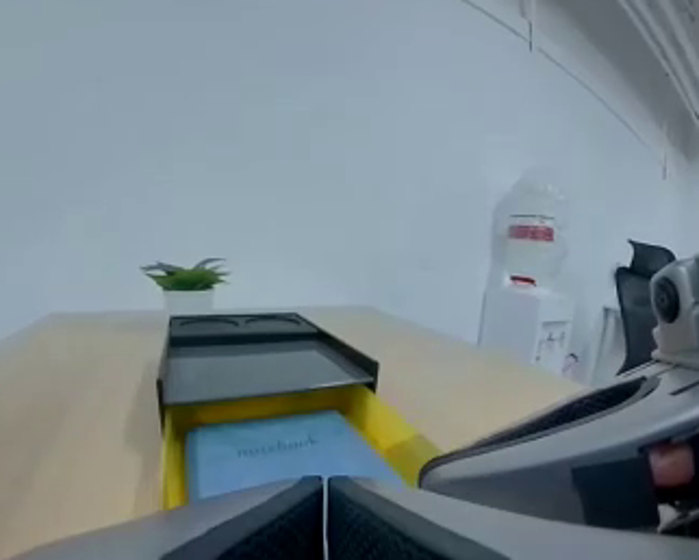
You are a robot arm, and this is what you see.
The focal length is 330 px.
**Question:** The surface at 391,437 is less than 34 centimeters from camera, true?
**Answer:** yes

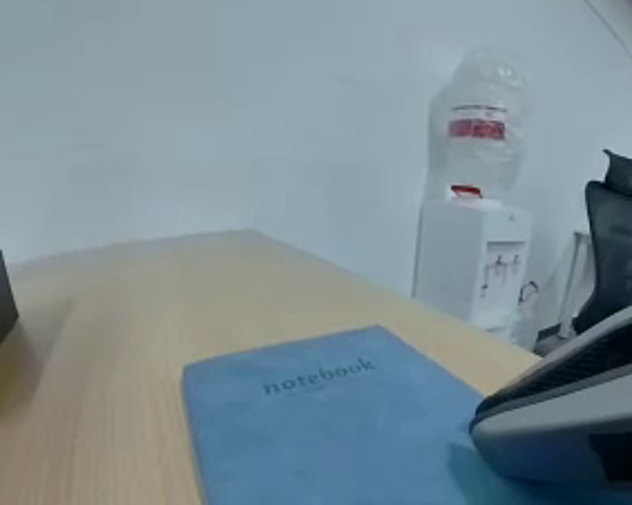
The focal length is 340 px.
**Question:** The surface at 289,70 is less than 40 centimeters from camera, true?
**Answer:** no

